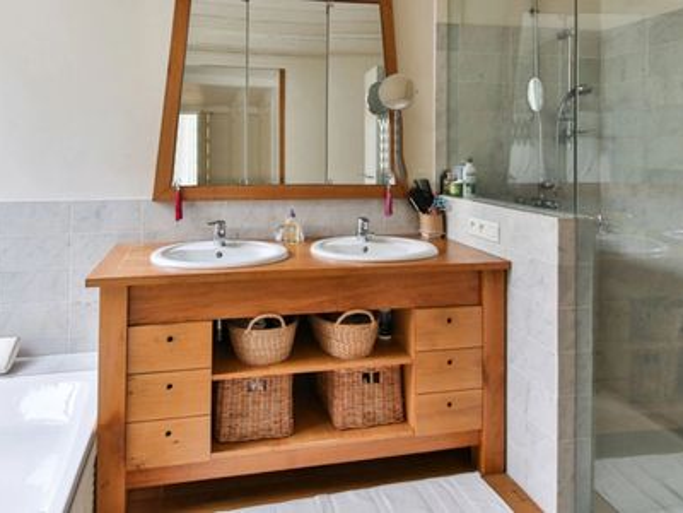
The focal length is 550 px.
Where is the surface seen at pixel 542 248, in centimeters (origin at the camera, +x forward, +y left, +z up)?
(183, -63, 2)

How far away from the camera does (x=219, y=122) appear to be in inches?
87.2

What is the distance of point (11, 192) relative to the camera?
206 cm

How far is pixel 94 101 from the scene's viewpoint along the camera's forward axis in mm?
2128

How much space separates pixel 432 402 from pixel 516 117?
1243mm

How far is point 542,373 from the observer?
185cm

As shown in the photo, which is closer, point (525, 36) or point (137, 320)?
point (137, 320)

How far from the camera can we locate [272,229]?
7.77ft

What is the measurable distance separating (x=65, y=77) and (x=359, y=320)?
1483 mm

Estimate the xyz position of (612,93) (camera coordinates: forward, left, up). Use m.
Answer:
(2.03, -0.93, 0.57)

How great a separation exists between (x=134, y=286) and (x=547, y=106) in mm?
1707

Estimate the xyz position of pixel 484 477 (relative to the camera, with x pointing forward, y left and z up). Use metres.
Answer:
(2.03, -0.50, -0.79)

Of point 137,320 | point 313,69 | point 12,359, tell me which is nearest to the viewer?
point 137,320

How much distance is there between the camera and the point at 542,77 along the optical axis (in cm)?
229

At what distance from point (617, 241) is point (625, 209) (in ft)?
0.39

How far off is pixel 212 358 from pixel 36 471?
0.65 metres

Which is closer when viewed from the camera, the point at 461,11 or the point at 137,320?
the point at 137,320

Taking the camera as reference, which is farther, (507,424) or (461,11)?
(461,11)

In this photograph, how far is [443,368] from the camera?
2.00 metres

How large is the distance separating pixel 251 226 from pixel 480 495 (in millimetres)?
1327

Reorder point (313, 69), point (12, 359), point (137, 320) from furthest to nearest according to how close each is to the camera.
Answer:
point (313, 69) > point (12, 359) > point (137, 320)

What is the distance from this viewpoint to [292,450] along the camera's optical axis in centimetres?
186

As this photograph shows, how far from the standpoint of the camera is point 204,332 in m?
1.74
